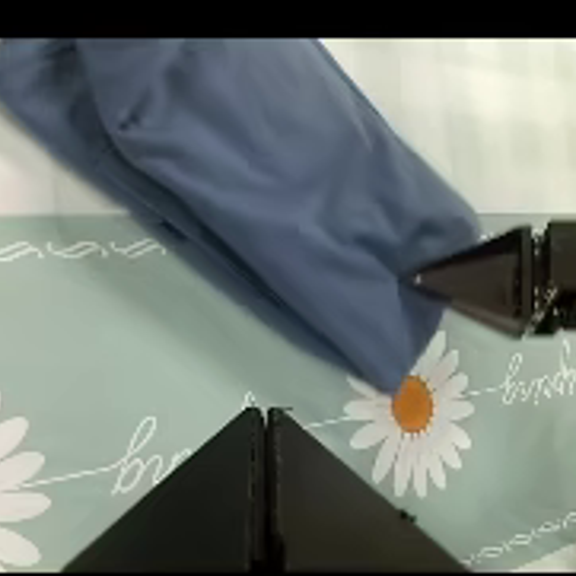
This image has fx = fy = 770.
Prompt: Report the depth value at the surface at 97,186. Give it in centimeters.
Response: 40.8 cm

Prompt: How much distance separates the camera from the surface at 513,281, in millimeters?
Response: 424 mm

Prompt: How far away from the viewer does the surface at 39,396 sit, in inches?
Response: 14.6 in

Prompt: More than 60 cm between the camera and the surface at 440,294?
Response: no

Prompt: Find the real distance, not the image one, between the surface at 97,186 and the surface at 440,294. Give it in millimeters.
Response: 205 mm

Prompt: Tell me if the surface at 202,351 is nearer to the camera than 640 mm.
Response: yes

